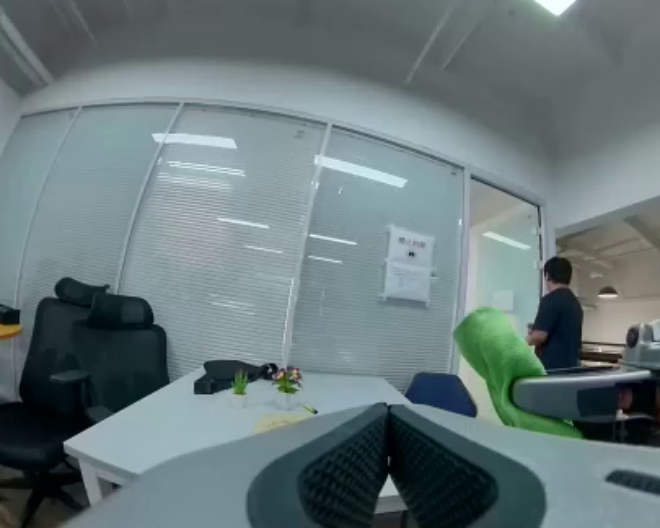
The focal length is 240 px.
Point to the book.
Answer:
(284, 422)

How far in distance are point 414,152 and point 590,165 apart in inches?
69.36

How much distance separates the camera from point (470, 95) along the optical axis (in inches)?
74.78

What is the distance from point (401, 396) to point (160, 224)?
1.657m

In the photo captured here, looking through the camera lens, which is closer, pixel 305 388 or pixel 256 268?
pixel 305 388

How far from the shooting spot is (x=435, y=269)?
60.81 inches

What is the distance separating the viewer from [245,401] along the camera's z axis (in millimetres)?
774

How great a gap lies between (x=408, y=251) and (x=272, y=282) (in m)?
0.858

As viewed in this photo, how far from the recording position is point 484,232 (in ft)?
5.676

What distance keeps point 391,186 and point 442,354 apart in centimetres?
120.1

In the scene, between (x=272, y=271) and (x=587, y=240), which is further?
(x=587, y=240)

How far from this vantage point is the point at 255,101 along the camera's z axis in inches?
64.01

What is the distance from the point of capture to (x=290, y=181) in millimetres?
1547

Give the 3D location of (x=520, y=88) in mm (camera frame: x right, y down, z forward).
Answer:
(1852, -1909, 1791)

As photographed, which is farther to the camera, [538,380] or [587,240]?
[587,240]

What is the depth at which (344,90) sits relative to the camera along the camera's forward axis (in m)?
1.730

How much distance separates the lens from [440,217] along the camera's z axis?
5.311ft

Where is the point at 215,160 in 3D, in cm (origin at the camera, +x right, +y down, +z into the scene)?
(-74.4, -66.2, 152.3)
